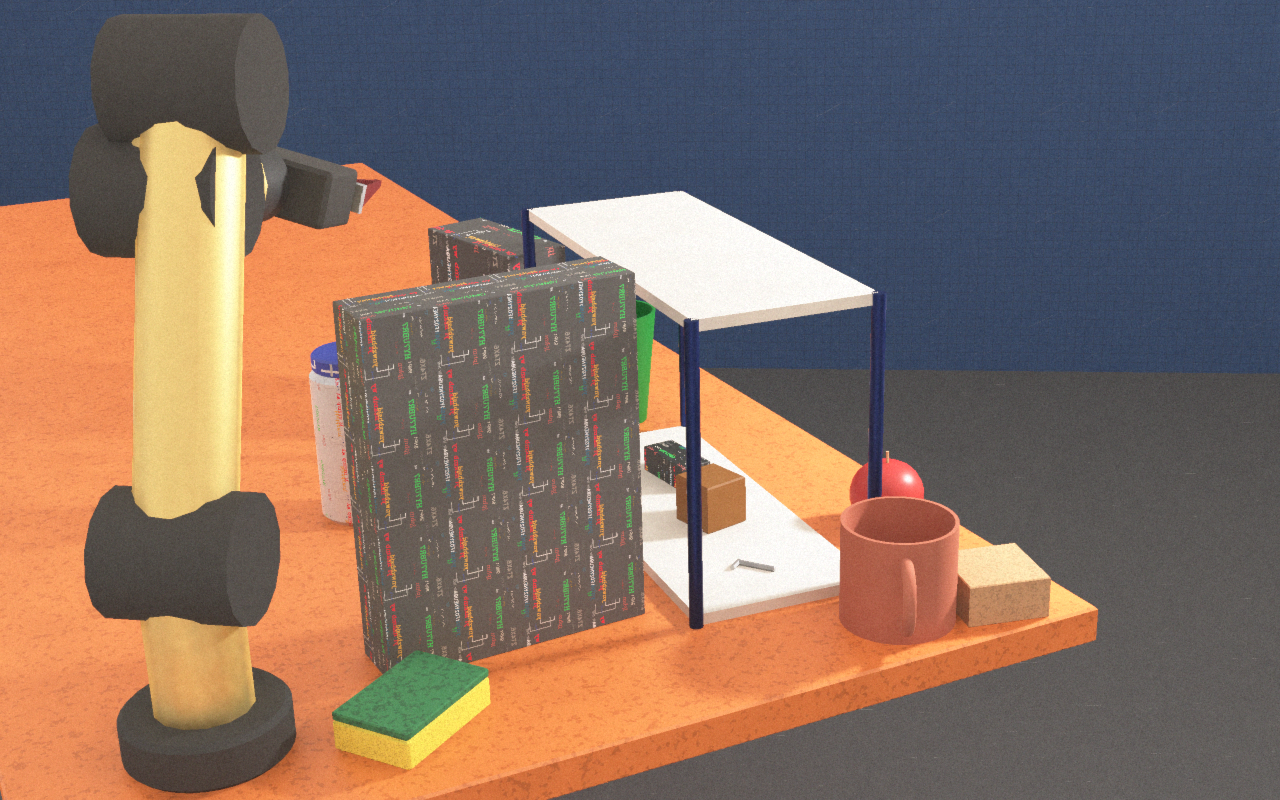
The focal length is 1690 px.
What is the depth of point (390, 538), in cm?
118.8
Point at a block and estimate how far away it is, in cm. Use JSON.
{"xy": [716, 498], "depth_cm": 142.2}
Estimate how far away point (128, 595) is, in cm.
106.6
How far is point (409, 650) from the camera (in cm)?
122.2
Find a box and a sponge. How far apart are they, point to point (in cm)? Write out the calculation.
Box: at (493, 459), depth ~ 120.9 cm
Sponge: at (411, 709), depth ~ 113.3 cm
Gap in the image plane ~ 17.1 cm
Depth gap = 120.9 - 113.3 = 7.6 cm
Total distance = sqrt(gap in the image plane**2 + depth gap**2) = sqrt(17.1**2 + 7.6**2) = 18.7 cm
